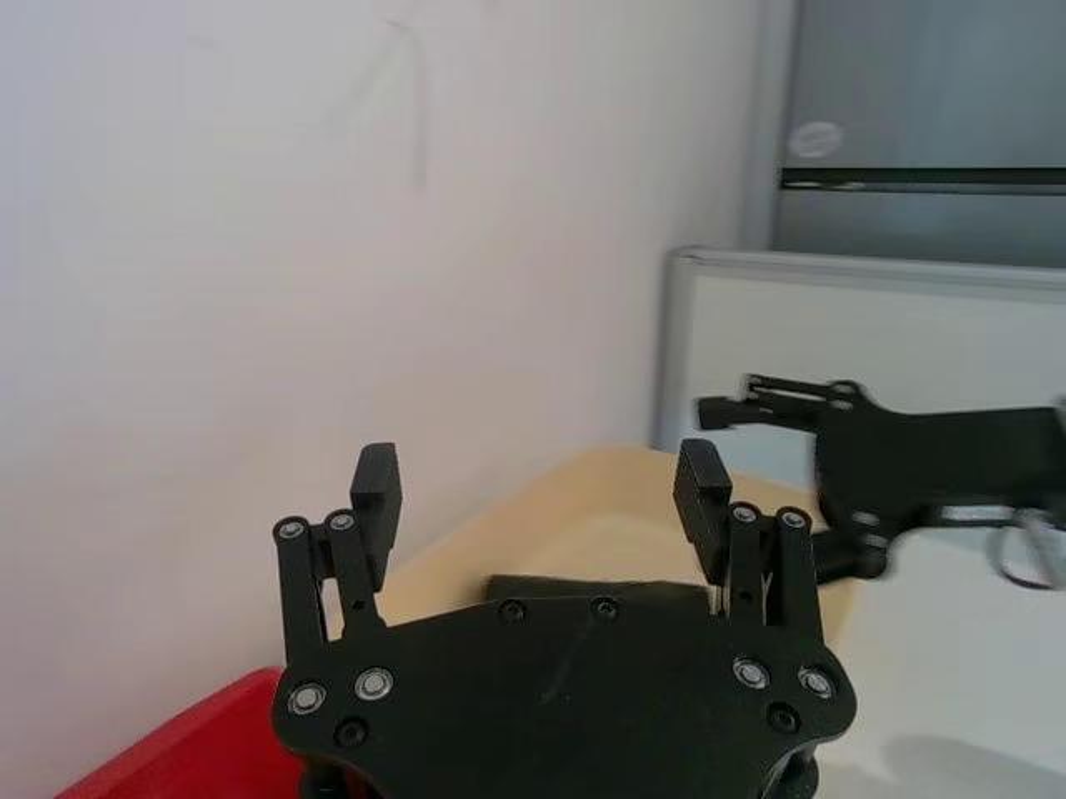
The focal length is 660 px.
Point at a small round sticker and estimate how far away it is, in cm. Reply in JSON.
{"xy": [811, 140], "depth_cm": 105.4}
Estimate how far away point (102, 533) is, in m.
0.334
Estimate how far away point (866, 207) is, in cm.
103.9
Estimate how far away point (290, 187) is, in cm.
37.2
